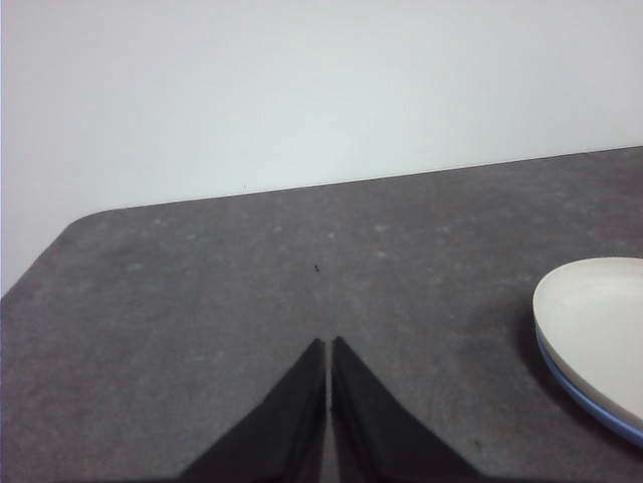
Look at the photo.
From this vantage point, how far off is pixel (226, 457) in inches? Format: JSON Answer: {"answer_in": 2.8}
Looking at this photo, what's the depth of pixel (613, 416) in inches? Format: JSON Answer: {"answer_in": 10.6}
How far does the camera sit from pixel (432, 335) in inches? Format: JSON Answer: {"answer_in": 15.5}
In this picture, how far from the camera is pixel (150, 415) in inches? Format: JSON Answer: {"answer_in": 13.3}
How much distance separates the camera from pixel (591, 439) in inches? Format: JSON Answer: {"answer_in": 11.4}
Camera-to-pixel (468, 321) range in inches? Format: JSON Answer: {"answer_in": 16.0}
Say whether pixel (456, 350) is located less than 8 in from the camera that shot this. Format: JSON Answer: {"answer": false}
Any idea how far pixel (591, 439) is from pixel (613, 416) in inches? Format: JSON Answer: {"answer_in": 1.2}
